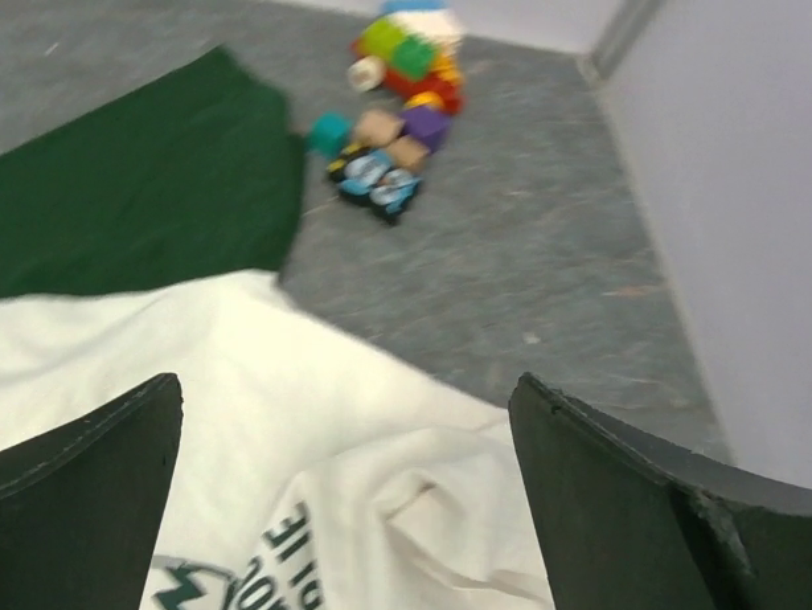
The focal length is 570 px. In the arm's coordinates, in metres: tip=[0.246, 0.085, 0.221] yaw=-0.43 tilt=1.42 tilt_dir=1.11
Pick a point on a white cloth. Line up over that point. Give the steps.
White cloth: pixel (328, 435)
Spot straight below the gripper: (276, 528)
Error right in the image ≈ 0.030 m
Error up in the image ≈ 0.058 m
Image right, in the arm's axes = (cos(yaw), sin(yaw)) = (cos(-0.43), sin(-0.43)) = (0.909, -0.417)
Image up, in the arm's axes = (-sin(yaw), cos(yaw)) = (0.417, 0.909)
Move = error right * image right + error up * image up = 0.030 * (0.909, -0.417) + 0.058 * (0.417, 0.909) = (0.051, 0.040) m
New position = tip + move = (0.246, 0.085) + (0.051, 0.040) = (0.297, 0.125) m
Distance to move = sqrt(0.051^2 + 0.040^2) = 0.065 m
Lined up already (within 0.02 m)? 0.065 >= 0.02, so no
